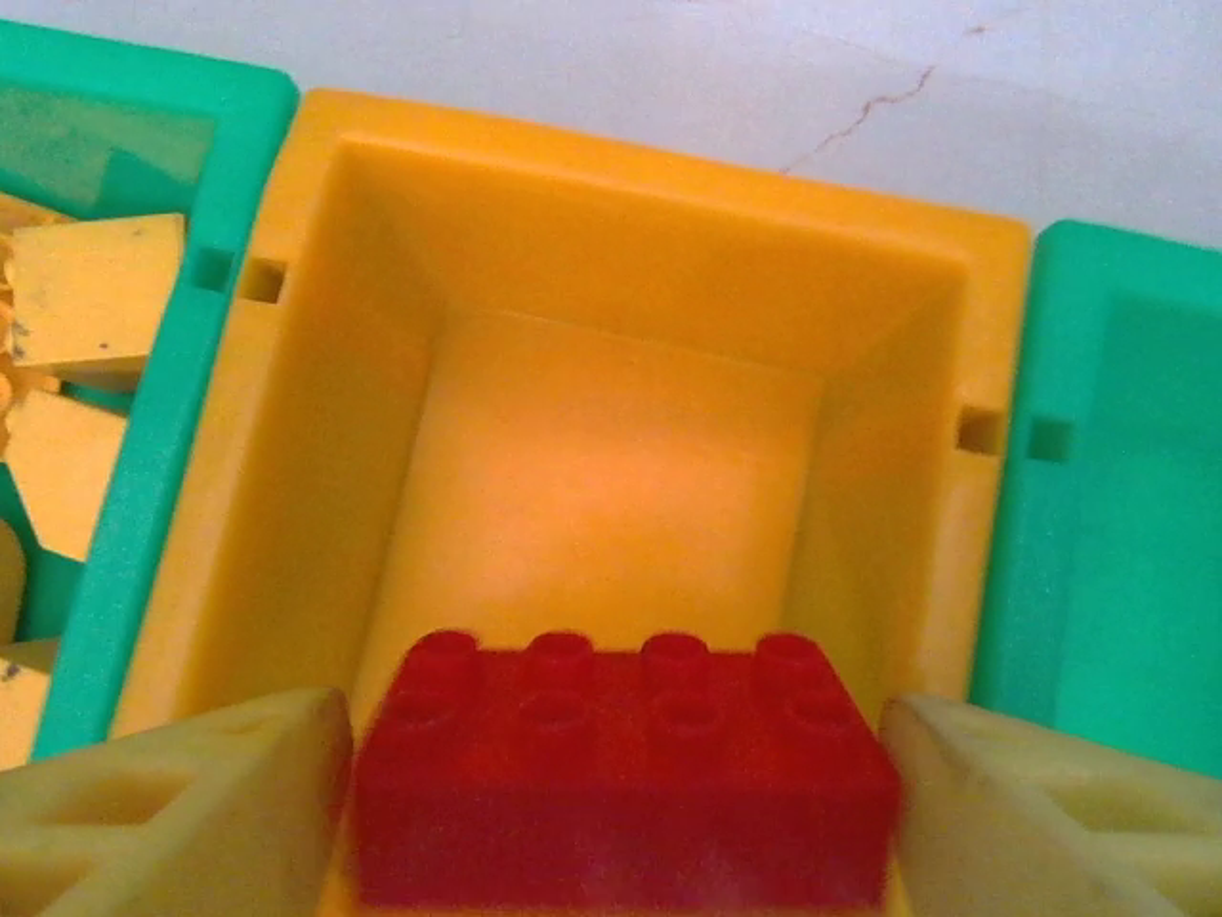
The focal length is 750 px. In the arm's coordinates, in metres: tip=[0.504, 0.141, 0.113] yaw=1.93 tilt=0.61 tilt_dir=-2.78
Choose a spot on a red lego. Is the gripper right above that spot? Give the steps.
Red lego: pixel (548, 774)
Going straight down, the gripper lands at: (618, 726)
Gap right in the image ≈ -0.007 m
Gap up in the image ≈ -0.003 m
Image right, in the arm's axes = (cos(yaw), sin(yaw)) = (cos(1.93), sin(1.93)) = (-0.352, 0.936)
Image up, in the arm's axes = (-sin(yaw), cos(yaw)) = (-0.936, -0.352)
Move = gap right × image right + gap up × image up = -0.007 × (-0.352, 0.936) + (-0.003) × (-0.936, -0.352) = (0.005, -0.005) m
New position = tip + move = (0.504, 0.141) + (0.005, -0.005) = (0.509, 0.136) m
Length of the move = √(0.005² + (-0.005)²) = 0.007 m
Lined up (within 0.02 m)? 0.007 < 0.02, so yes
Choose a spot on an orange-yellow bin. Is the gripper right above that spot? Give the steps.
Orange-yellow bin: pixel (545, 381)
Going straight down, the gripper lands at: (618, 726)
Gap right in the image ≈ -0.018 m
Gap up in the image ≈ 0.066 m
Image right, in the arm's axes = (cos(yaw), sin(yaw)) = (cos(1.93), sin(1.93)) = (-0.352, 0.936)
Image up, in the arm's axes = (-sin(yaw), cos(yaw)) = (-0.936, -0.352)
Move = gap right × image right + gap up × image up = -0.018 × (-0.352, 0.936) + 0.066 × (-0.936, -0.352) = (-0.055, -0.040) m
New position = tip + move = (0.504, 0.141) + (-0.055, -0.040) = (0.449, 0.101) m
Length of the move = √((-0.055)² + (-0.040)²) = 0.068 m
Lined up (within 0.02 m)? 0.068 ≥ 0.02, so no
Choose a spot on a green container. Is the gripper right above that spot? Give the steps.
Green container: pixel (1100, 629)
Going straight down, the gripper lands at: (618, 726)
Gap right in the image ≈ 0.118 m
Gap up in the image ≈ 0.005 m
Image right, in the arm's axes = (cos(yaw), sin(yaw)) = (cos(1.93), sin(1.93)) = (-0.352, 0.936)
Image up, in the arm's axes = (-sin(yaw), cos(yaw)) = (-0.936, -0.352)
Move = gap right × image right + gap up × image up = 0.118 × (-0.352, 0.936) + 0.005 × (-0.936, -0.352) = (-0.046, 0.109) m
New position = tip + move = (0.504, 0.141) + (-0.046, 0.109) = (0.458, 0.250) m
Length of the move = √((-0.046)² + 0.109²) = 0.118 m
Lined up (within 0.02 m)? 0.118 ≥ 0.02, so no
